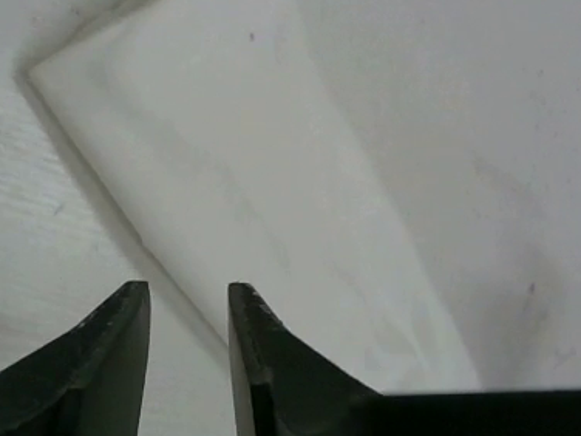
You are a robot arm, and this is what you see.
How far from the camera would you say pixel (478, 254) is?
approx. 40.4cm

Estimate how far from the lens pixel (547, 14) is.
approx. 48.5cm

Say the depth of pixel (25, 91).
approx. 18.3cm

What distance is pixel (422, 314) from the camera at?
approx. 35.5cm

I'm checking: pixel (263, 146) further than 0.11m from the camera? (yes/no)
yes

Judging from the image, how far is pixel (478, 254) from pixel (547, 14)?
approx. 20.7cm

